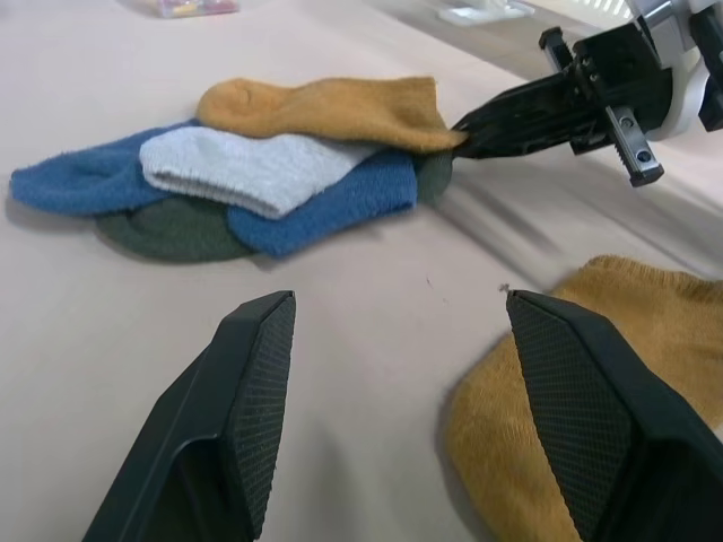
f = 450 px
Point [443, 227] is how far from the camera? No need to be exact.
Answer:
roughly 244 mm
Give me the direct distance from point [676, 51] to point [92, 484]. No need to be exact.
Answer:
roughly 289 mm
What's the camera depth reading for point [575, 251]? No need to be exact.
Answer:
roughly 243 mm
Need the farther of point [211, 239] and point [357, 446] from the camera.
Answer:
point [211, 239]
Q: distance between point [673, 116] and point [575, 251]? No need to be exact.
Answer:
roughly 79 mm
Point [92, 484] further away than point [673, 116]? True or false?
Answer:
false
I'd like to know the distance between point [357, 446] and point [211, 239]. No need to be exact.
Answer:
roughly 117 mm
